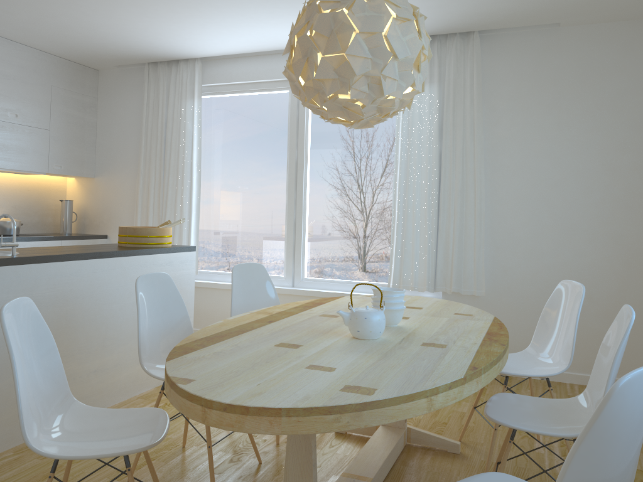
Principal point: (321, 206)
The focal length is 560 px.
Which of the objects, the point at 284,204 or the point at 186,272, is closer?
the point at 186,272

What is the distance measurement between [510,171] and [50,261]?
330cm

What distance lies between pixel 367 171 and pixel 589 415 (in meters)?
3.09

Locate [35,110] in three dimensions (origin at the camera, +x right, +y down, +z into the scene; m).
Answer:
(-2.68, -0.90, 5.22)

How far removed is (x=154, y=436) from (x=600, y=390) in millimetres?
1610

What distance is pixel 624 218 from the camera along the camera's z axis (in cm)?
406

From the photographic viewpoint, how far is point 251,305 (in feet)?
11.0

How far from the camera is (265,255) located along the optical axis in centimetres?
524

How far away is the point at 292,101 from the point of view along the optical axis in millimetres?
5149

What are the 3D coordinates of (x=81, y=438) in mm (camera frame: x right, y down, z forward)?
(-784, 759, 1814)

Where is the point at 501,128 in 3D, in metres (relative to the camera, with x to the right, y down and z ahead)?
(1.43, -0.62, 4.40)

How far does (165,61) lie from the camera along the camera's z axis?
18.2ft

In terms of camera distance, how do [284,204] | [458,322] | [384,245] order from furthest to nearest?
[284,204] > [384,245] > [458,322]

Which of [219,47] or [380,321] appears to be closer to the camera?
[380,321]

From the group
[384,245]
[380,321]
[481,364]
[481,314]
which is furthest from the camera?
[384,245]

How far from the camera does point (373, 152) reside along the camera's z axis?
4.88m

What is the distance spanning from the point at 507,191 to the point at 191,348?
3.17 meters

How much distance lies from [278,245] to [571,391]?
2.68 metres

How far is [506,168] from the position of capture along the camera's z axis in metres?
4.38

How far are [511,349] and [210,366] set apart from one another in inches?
128

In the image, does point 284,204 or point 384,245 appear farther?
point 284,204

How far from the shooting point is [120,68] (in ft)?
19.1

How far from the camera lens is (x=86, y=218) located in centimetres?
594
